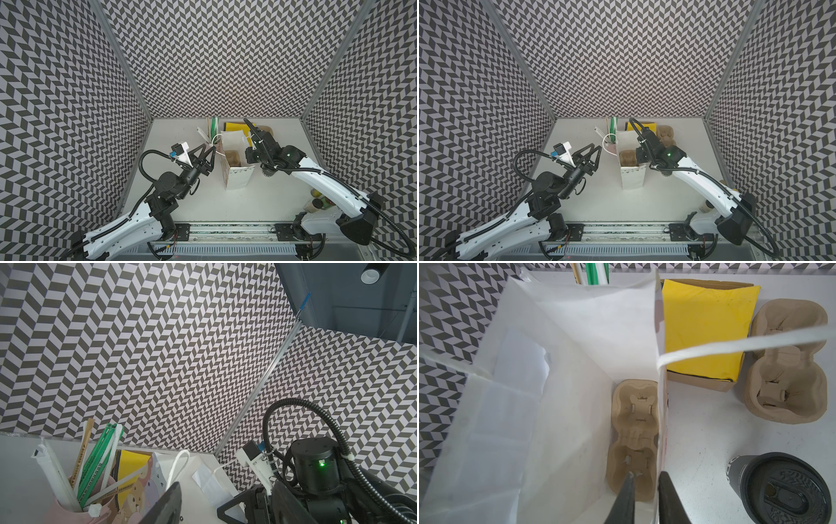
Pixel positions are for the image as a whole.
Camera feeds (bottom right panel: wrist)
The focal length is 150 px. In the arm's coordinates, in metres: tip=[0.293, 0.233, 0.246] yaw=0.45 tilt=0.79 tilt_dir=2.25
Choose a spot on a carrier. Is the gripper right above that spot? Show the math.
Carrier: at (633, 432)
Spot straight below the gripper: (662, 458)
Gap right in the picture ~ -0.044 m
Gap up in the picture ~ 0.045 m
Picture right, in the arm's axes = (cos(yaw), sin(yaw)) = (cos(0.45), sin(0.45)) = (0.900, 0.435)
Picture up, in the arm's axes = (-sin(yaw), cos(yaw)) = (-0.435, 0.900)
Move = gap right * picture right + gap up * picture up = -0.044 * (0.900, 0.435) + 0.045 * (-0.435, 0.900) = (-0.059, 0.021) m
New position = tip + move = (0.293, 0.233) + (-0.059, 0.021) = (0.234, 0.254) m
Distance to move = sqrt((-0.059)**2 + 0.021**2) = 0.063 m
Lined up (within 0.02 m)? 0.063 >= 0.02, so no
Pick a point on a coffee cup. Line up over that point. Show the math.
Coffee cup: at (737, 475)
Spot straight below the gripper: (662, 458)
Gap right in the picture ~ 0.113 m
Gap up in the picture ~ -0.016 m
Picture right, in the arm's axes = (cos(yaw), sin(yaw)) = (cos(0.45), sin(0.45)) = (0.900, 0.435)
Picture up, in the arm's axes = (-sin(yaw), cos(yaw)) = (-0.435, 0.900)
Move = gap right * picture right + gap up * picture up = 0.113 * (0.900, 0.435) + (-0.016) * (-0.435, 0.900) = (0.109, 0.035) m
New position = tip + move = (0.293, 0.233) + (0.109, 0.035) = (0.402, 0.268) m
Distance to move = sqrt(0.109**2 + 0.035**2) = 0.114 m
Lined up already (within 0.02 m)? 0.114 >= 0.02, so no
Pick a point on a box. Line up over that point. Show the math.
Box: at (706, 330)
Spot straight below the gripper: (662, 458)
Gap right in the picture ~ 0.107 m
Gap up in the picture ~ 0.245 m
Picture right, in the arm's axes = (cos(yaw), sin(yaw)) = (cos(0.45), sin(0.45)) = (0.900, 0.435)
Picture up, in the arm's axes = (-sin(yaw), cos(yaw)) = (-0.435, 0.900)
Move = gap right * picture right + gap up * picture up = 0.107 * (0.900, 0.435) + 0.245 * (-0.435, 0.900) = (-0.010, 0.267) m
New position = tip + move = (0.293, 0.233) + (-0.010, 0.267) = (0.283, 0.500) m
Distance to move = sqrt((-0.010)**2 + 0.267**2) = 0.267 m
Lined up already (within 0.02 m)? 0.267 >= 0.02, so no
